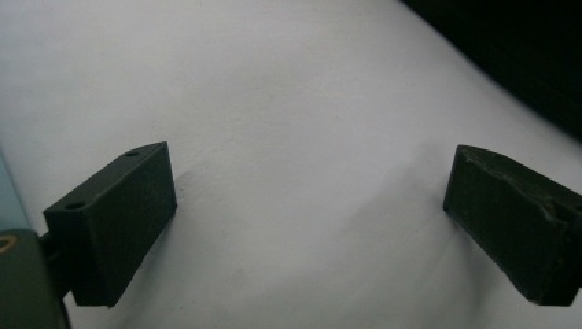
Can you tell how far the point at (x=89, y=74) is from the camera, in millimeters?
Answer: 121
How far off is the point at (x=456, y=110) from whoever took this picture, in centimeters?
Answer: 11.8
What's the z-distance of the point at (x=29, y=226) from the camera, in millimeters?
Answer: 94
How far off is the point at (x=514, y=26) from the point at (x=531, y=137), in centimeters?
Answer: 4.5
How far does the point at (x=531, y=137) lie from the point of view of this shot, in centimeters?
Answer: 11.3
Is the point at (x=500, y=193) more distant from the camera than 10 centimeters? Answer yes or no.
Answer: no
